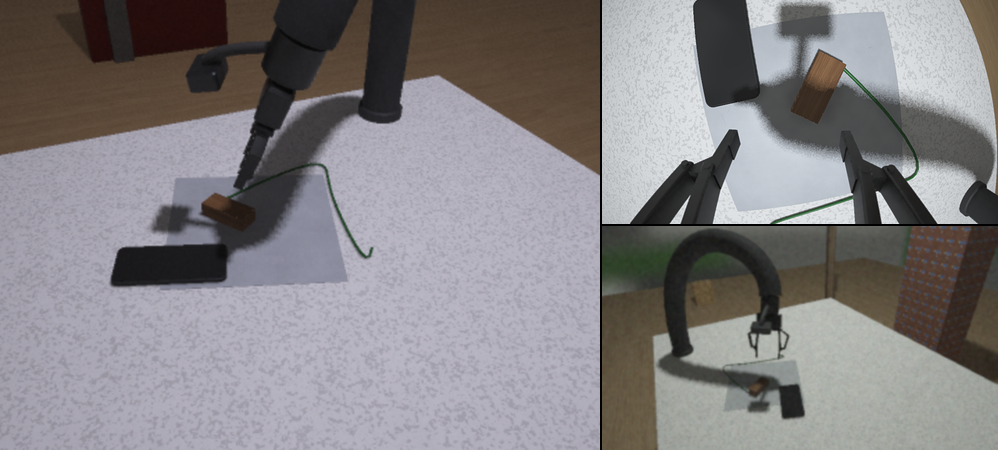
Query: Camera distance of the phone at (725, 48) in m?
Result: About 0.210 m
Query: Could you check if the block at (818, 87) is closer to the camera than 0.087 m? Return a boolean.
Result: False
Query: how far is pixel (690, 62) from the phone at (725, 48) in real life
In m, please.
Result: About 0.058 m
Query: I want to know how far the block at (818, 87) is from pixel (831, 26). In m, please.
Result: About 0.083 m
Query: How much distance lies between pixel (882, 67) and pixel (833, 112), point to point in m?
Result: About 0.090 m
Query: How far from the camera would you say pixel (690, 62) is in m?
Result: About 0.218 m
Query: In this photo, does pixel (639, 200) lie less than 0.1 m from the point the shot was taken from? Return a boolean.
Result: False
